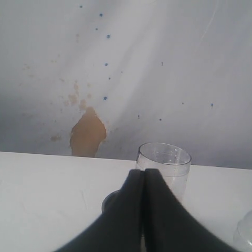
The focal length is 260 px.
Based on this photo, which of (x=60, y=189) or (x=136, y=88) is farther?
(x=136, y=88)

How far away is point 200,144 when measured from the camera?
0.842 m

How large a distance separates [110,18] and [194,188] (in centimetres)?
50.8

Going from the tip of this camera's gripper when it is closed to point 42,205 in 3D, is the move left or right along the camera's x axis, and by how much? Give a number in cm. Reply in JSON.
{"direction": "left", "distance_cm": 16.4}

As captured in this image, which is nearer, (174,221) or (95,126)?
(174,221)

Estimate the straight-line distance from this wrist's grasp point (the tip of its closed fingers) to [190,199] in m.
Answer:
0.498

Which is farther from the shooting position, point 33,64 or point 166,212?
point 33,64

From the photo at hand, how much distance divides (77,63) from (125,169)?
1.107ft

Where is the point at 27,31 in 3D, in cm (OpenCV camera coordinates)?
(-27.2, -26.1, 72.7)

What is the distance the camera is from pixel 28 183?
571 mm

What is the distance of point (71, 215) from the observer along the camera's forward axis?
0.487 meters

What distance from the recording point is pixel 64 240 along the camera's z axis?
0.429 m

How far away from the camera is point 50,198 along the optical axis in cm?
52.9

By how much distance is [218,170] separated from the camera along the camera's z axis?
2.479 ft

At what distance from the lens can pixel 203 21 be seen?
2.355ft

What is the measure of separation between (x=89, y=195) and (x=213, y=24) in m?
0.569

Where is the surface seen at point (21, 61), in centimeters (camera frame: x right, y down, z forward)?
(-29.7, -18.5, 75.6)

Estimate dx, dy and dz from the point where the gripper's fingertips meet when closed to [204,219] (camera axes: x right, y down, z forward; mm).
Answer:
(148, 160, 398)

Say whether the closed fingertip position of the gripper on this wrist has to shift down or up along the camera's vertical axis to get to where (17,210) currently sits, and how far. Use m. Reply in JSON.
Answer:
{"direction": "down", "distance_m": 0.124}

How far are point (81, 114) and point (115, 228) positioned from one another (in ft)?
2.481

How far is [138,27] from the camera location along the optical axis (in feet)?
2.381

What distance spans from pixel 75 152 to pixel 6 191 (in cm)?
32.5

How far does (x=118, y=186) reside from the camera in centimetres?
60.4

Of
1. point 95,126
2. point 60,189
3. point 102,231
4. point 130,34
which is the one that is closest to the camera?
point 102,231

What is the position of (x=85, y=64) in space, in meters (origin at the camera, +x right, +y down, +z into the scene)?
(-0.120, -0.182, 0.765)

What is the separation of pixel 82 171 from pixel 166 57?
0.402 m

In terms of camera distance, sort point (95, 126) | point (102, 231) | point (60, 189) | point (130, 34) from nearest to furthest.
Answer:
point (102, 231), point (60, 189), point (130, 34), point (95, 126)
